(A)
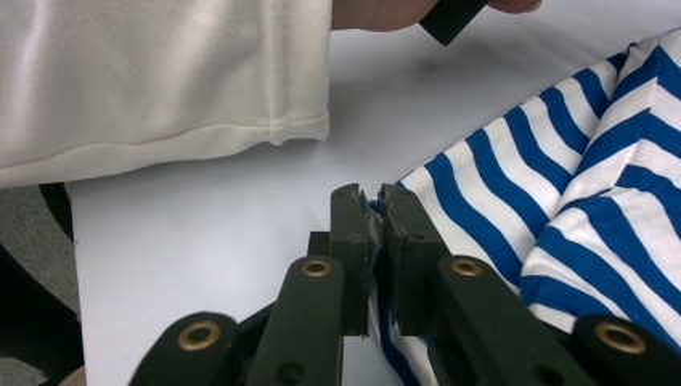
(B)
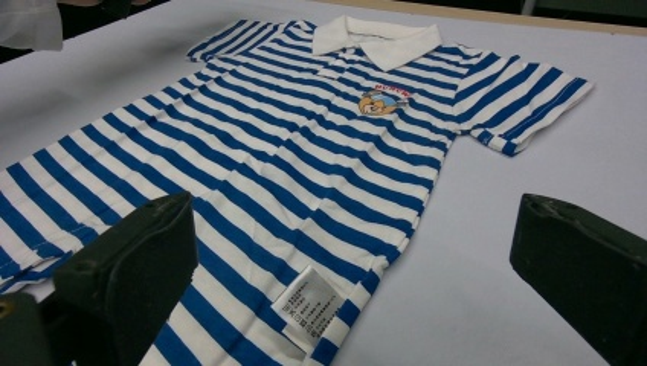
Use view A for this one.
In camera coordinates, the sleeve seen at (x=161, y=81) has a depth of 99 millimeters.
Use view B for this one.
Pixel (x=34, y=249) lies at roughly 193 millimeters from the camera.
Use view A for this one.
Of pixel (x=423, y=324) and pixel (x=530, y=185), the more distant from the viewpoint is pixel (x=530, y=185).
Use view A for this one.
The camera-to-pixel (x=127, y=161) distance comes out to 118 millimeters.
